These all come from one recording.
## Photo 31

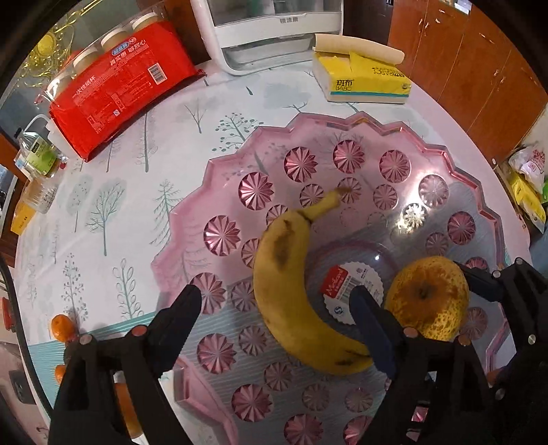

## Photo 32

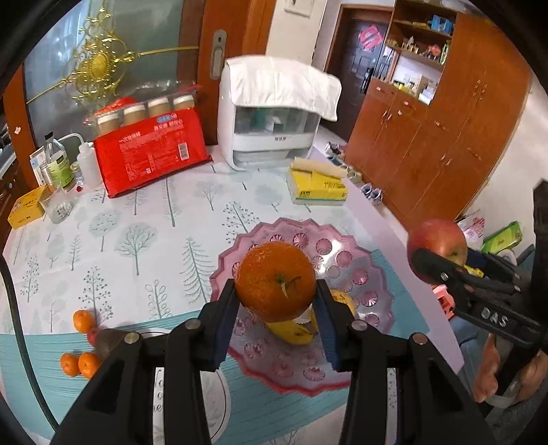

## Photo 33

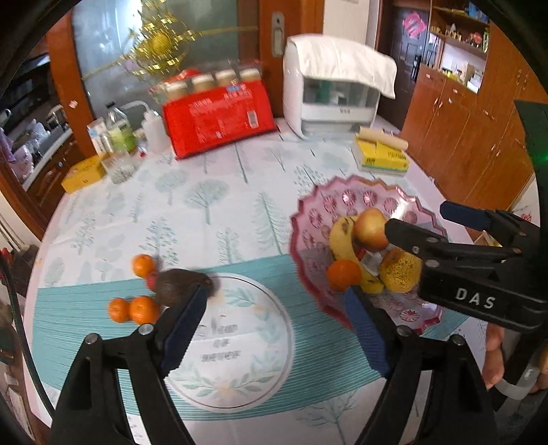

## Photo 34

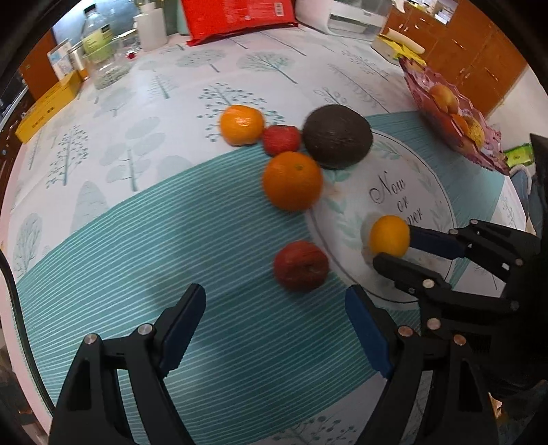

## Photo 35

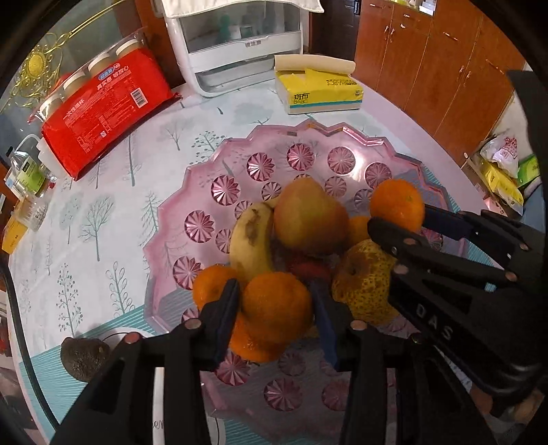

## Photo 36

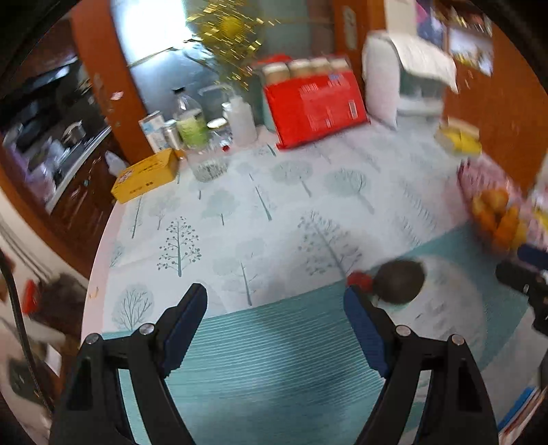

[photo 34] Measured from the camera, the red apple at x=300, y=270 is 12.6 cm away.
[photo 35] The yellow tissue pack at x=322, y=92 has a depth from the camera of 27.5 cm.
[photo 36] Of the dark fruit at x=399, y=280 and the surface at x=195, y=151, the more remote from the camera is the surface at x=195, y=151.
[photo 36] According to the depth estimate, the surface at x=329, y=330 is 22.3 cm from the camera.
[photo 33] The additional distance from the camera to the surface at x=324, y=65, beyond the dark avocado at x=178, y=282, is 10.5 cm.
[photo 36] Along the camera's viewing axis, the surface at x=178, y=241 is 34.1 cm out.
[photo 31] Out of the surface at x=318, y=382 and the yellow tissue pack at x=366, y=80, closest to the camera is the surface at x=318, y=382.
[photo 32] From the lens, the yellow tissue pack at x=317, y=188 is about 47.1 cm away.
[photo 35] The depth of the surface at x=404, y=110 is 132.3 cm.
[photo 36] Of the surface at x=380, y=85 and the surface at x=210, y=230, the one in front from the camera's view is the surface at x=210, y=230.
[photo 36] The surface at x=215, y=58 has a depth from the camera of 41.7 cm.
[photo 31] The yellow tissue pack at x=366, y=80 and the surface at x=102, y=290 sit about 44.1 cm from each other.
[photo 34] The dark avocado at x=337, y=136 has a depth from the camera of 14.2 cm.
